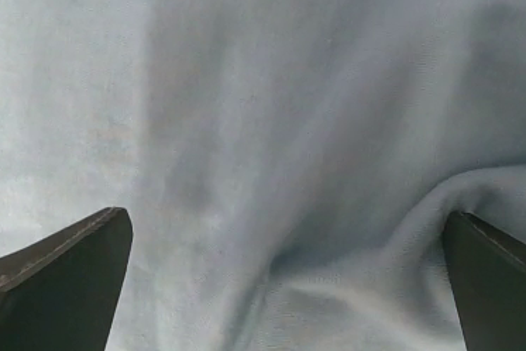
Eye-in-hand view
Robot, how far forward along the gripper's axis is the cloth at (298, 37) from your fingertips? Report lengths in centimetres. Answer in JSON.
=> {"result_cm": 3.7}
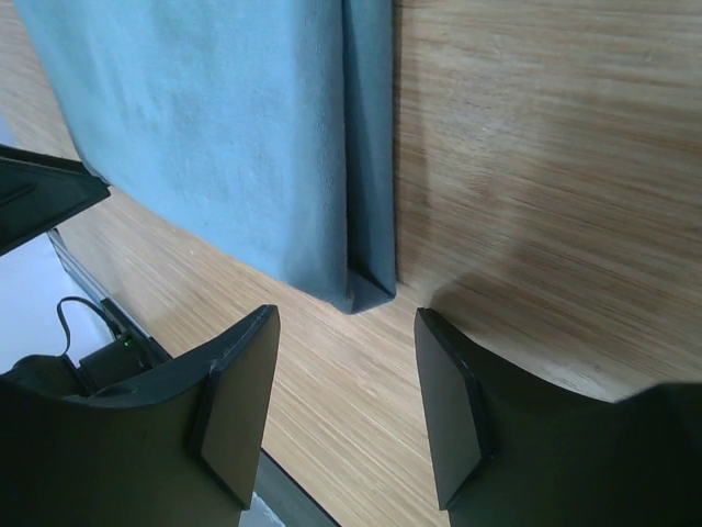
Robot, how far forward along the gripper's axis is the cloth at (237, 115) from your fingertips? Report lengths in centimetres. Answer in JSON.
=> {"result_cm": 4.9}
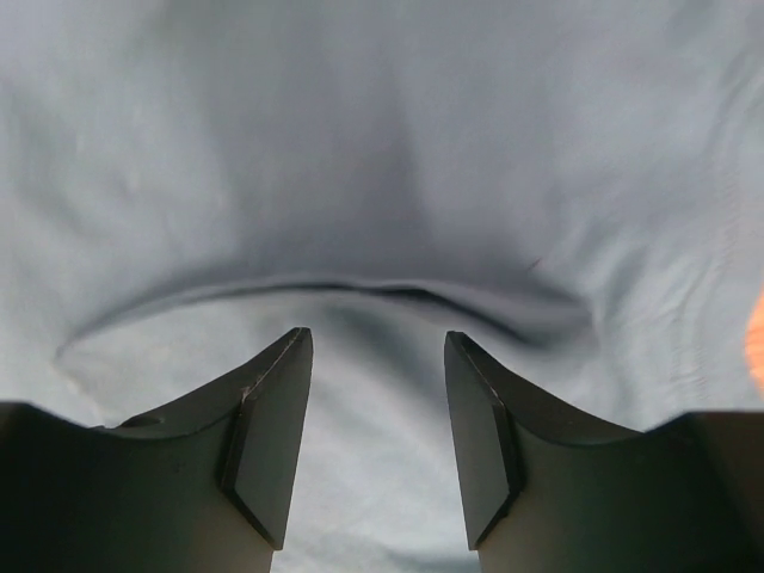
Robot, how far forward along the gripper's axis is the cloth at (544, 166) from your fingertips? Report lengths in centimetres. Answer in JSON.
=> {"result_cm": 3.8}
